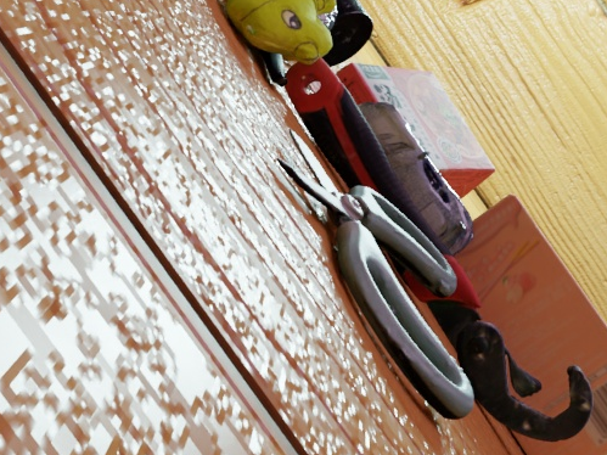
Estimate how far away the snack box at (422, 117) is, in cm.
86.6
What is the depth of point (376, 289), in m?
0.547
